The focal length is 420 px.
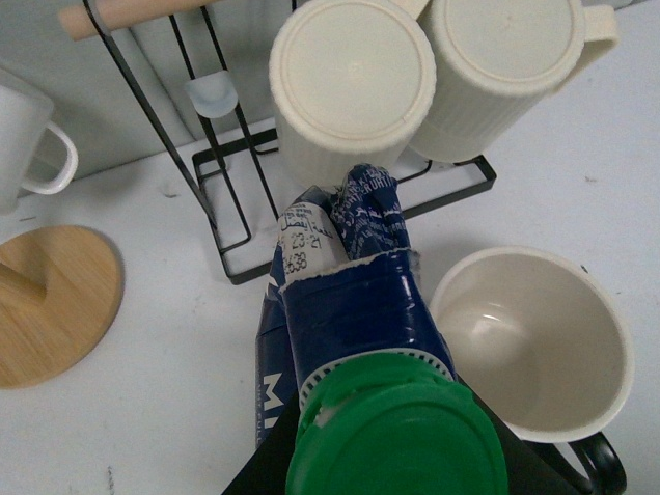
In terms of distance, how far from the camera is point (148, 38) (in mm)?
273

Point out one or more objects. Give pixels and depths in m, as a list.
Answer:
- small white mug (25, 135): 0.220 m
- cup (528, 342): 0.266 m
- green cap (399, 436): 0.056 m

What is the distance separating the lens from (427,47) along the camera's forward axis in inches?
7.57

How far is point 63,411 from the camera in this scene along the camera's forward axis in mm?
275

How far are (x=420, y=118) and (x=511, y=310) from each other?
14.9 cm

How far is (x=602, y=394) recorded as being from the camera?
0.639 ft

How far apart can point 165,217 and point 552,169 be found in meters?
0.328

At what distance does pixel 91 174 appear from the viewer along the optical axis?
0.371 meters

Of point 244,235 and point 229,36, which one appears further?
point 244,235

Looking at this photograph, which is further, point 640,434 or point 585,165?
point 585,165

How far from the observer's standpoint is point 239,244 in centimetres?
32.2

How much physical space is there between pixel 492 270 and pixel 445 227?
4.06 inches

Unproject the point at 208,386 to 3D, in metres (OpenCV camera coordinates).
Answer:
(-0.082, 0.094, 0.278)

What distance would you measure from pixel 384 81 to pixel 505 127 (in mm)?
94

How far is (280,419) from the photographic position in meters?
0.071

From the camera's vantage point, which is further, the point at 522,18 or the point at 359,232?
the point at 522,18

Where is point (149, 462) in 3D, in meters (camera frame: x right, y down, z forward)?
(-0.114, 0.135, 0.257)

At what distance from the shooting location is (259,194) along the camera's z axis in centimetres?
34.8
